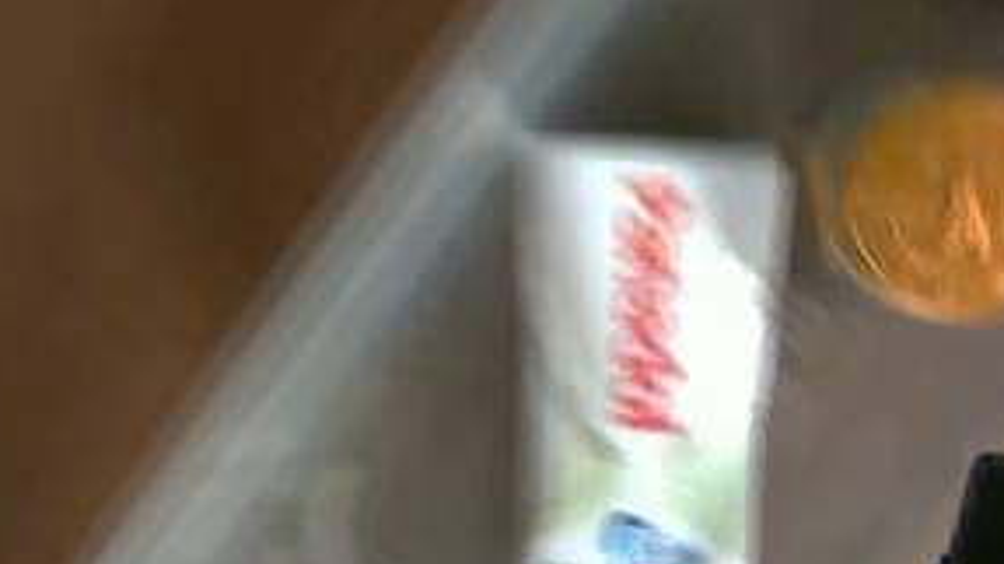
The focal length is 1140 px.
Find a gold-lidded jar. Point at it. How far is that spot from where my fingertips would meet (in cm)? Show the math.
Where the fingertips would meet: at (400, 524), depth ~ 9.5 cm
Gold-lidded jar: at (949, 173), depth ~ 19.5 cm
Forward = object depth - fingertip depth = 19.5 - 9.5 = 10.0 cm
Right of the fingertips ~ 9.4 cm
Down from the fingertips ~ -2.5 cm
Distance = sqrt(forward**2 + right**2 + down**2) = sqrt(10.0**2 + 9.4**2 + (-2.5)**2) = 14.0 cm
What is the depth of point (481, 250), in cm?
26.9
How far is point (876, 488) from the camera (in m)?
0.247
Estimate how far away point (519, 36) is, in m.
0.268
